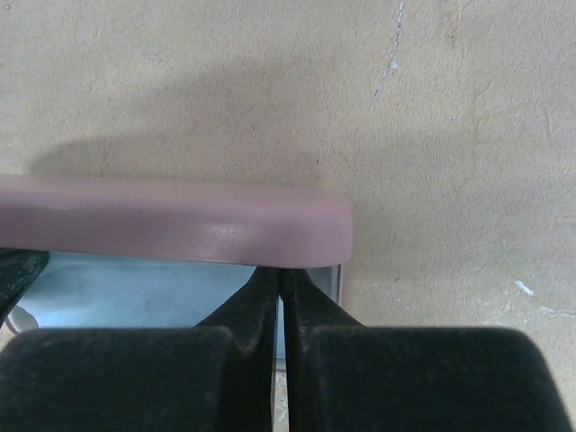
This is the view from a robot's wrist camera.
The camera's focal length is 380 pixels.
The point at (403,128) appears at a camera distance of 6.2 in.
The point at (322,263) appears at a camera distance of 3.8 in.
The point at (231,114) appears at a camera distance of 6.5 in.
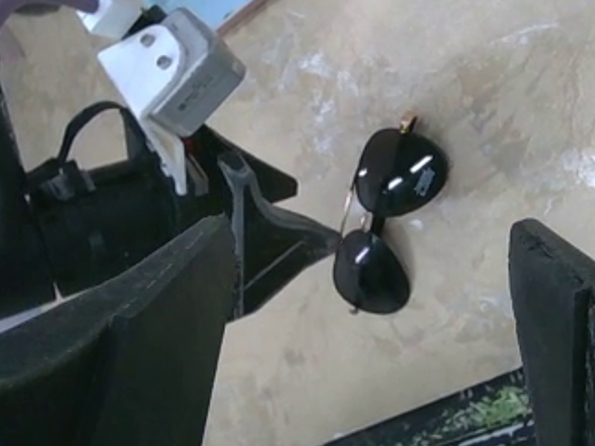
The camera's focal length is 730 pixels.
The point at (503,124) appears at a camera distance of 15.8 in.
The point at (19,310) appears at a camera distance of 13.2 in.
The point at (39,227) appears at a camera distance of 13.0 in.
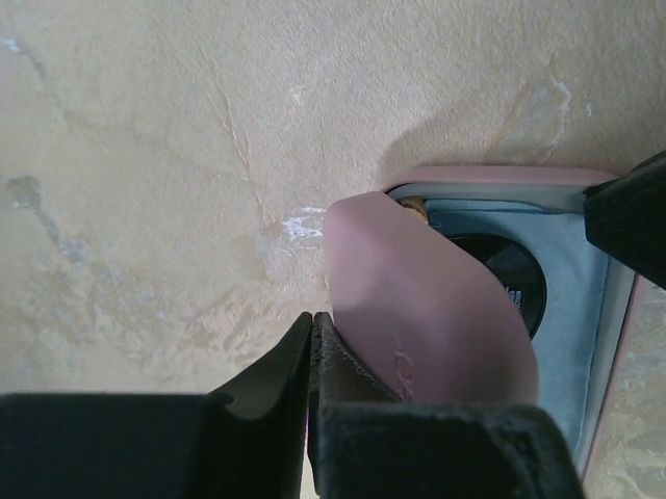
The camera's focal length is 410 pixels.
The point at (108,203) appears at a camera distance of 7.5 in.
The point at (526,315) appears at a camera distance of 4.7 in.
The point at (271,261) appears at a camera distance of 6.4 in.
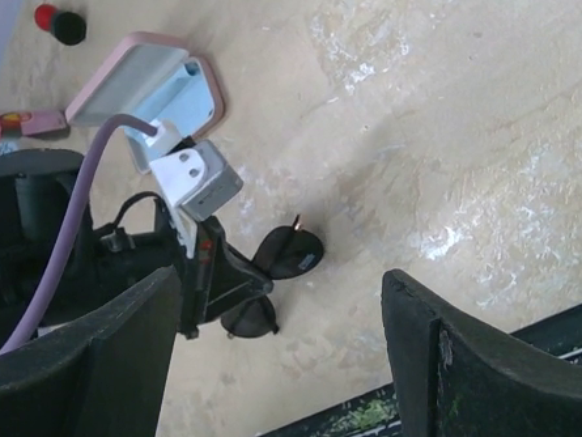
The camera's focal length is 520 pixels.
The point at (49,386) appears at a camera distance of 2.8 in.
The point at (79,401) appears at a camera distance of 3.1 in.
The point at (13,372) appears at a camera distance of 3.0 in.
